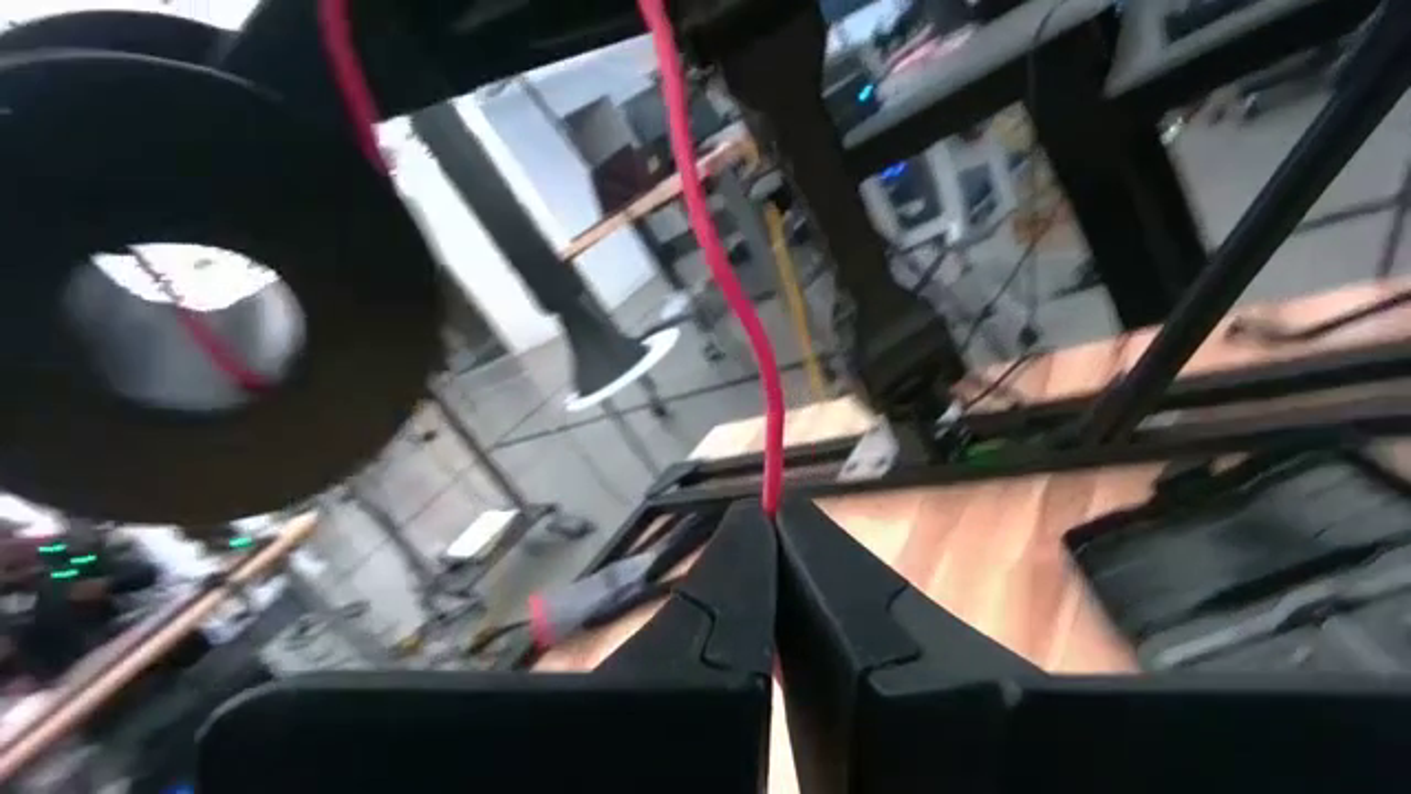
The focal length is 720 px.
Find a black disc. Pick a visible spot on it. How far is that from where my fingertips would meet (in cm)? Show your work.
Where the fingertips would meet: at (777, 529), depth ≈ 11.0 cm
Black disc: at (155, 153), depth ≈ 8.2 cm
Forward = object depth − fingertip depth = 8.2 − 11.0 = -2.8 cm
Right of the fingertips ≈ -7.5 cm
Down from the fingertips ≈ -4.8 cm
Total distance = √(forward² + right² + down²) = √((-2.8)² + (-7.5)² + (-4.8)²) = 9.3 cm
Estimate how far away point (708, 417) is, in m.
3.469
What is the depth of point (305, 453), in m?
0.106
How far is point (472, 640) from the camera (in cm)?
281.6
